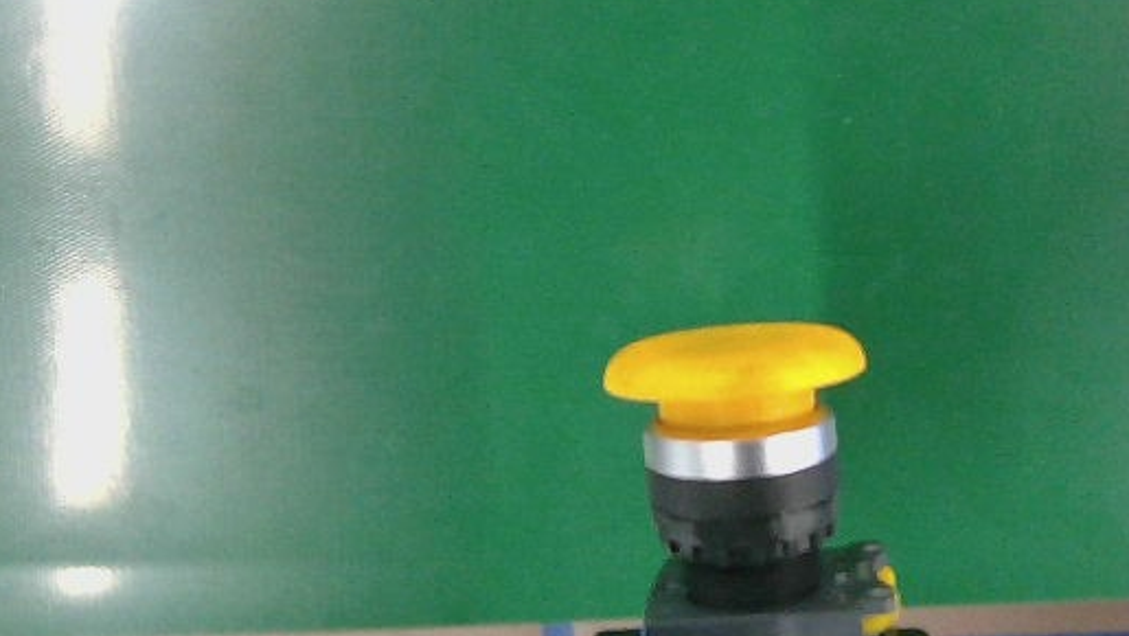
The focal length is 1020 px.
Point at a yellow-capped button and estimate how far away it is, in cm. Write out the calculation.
Pixel: (735, 380)
Edges: (608, 390), (862, 372)
Size in pixels = √((862 - 608)² + (390 - 372)²) = 255 px
Actual size ≈ 3.9 cm
Depth = focal length · actual size / size in pixels = 1020 · 3.9 / 255 = 15.6 cm
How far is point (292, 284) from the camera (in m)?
0.228
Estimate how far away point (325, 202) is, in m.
0.226
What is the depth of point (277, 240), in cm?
22.6
